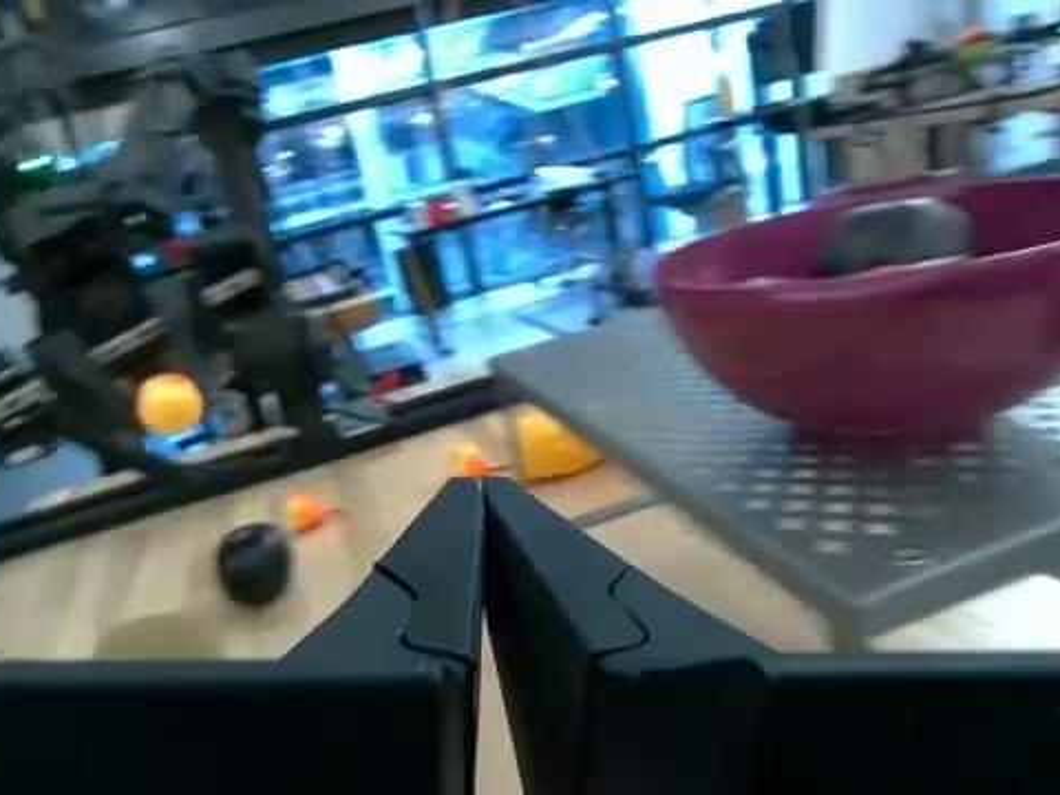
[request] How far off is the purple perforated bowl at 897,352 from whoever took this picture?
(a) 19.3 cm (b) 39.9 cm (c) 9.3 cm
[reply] a
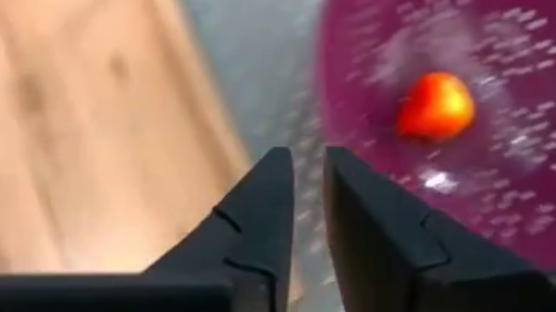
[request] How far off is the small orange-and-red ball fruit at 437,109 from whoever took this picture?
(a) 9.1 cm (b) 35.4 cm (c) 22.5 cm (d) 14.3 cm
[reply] c
